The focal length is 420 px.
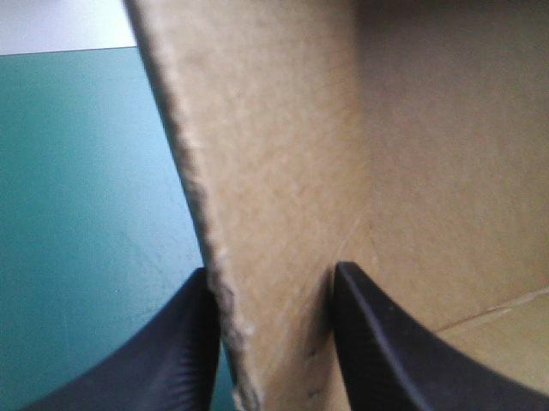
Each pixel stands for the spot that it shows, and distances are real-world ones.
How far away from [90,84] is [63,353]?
0.962 feet

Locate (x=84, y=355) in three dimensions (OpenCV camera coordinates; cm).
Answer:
(-14.3, 13.2, 32.8)

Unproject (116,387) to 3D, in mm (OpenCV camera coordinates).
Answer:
(-23, 31, 65)

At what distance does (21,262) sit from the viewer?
35.9cm

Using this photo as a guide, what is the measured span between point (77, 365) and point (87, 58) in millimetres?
347

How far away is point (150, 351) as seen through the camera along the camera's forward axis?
7.6 centimetres

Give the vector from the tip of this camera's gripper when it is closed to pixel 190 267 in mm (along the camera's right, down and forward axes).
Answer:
(-73, 43, 259)

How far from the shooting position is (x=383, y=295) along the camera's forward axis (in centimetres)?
9.6

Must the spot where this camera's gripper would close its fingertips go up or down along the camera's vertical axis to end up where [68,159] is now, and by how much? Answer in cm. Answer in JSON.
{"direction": "up", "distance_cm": 5.6}

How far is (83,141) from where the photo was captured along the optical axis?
43.7cm

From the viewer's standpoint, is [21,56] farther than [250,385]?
Yes

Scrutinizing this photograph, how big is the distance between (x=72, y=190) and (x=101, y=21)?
256mm

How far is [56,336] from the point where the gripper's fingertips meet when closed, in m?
0.285

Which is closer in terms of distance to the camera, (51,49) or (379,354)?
(379,354)

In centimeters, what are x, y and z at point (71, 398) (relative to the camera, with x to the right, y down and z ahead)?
(-2.9, 3.1, 6.2)

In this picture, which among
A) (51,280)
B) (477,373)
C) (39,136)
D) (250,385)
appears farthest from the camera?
(39,136)

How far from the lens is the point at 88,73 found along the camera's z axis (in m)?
0.494

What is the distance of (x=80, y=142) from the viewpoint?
43.5 cm

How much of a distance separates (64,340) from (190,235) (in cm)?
13.0

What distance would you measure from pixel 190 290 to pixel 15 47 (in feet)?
1.707

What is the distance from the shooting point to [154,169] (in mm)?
431

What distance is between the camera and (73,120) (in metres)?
0.451

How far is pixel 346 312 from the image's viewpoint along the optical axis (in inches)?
3.97

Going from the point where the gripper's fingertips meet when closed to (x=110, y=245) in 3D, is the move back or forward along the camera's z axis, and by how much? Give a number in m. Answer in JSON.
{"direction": "forward", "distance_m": 0.260}

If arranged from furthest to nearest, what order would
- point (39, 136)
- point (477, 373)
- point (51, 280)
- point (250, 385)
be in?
point (39, 136) > point (51, 280) > point (250, 385) > point (477, 373)

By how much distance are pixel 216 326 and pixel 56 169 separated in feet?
1.199

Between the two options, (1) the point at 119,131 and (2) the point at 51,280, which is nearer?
(2) the point at 51,280
